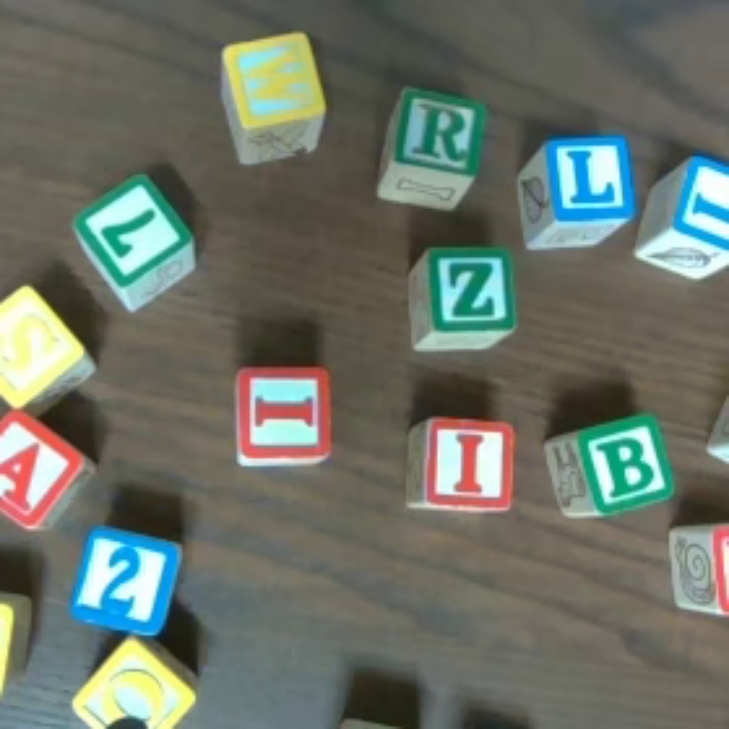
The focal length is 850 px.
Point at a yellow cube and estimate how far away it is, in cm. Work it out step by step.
Pixel: (139, 688)
Opposite edges: (101, 665), (172, 726)
Apparent size = √((172 - 101)² + (726 - 665)²) = 94 px
Real size ≈ 3.0 cm
Depth = focal length × real size / apparent size = 850 × 3.0 / 94 = 27.1 cm
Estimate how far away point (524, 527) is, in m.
0.317
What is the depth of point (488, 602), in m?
0.314
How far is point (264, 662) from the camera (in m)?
0.304
